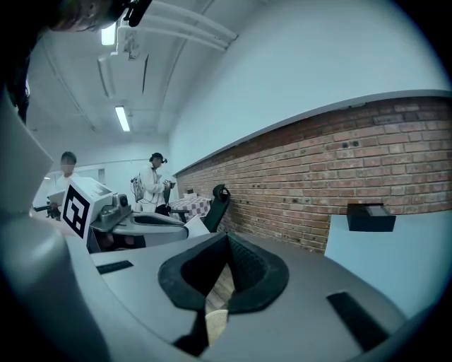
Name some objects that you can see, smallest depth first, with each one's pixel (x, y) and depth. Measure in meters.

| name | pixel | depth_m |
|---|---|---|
| black office chair | [219, 206] | 1.113 |
| checkered tablecloth | [197, 205] | 1.625 |

